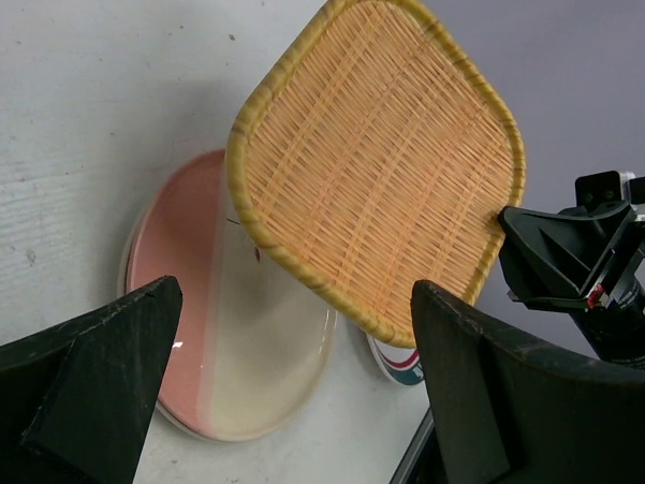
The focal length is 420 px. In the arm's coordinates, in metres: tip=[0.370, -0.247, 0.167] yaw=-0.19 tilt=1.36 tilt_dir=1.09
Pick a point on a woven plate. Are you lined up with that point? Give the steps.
Woven plate: at (375, 155)
Where the gripper would land if it went straight down: (86, 322)
Gap right in the picture ≈ 0.101 m
Gap up in the picture ≈ 0.107 m
Picture right, in the arm's axes = (cos(yaw), sin(yaw)) = (cos(-0.19), sin(-0.19)) = (0.982, -0.189)
Picture up, in the arm's axes = (-sin(yaw), cos(yaw)) = (0.189, 0.982)
Move = gap right × picture right + gap up × picture up = 0.101 × (0.982, -0.189) + 0.107 × (0.189, 0.982) = (0.119, 0.086) m
New position = tip + move = (0.370, -0.247) + (0.119, 0.086) = (0.489, -0.161) m
Length of the move = √(0.119² + 0.086²) = 0.147 m
Lined up (within 0.02 m)? 0.147 ≥ 0.02, so no
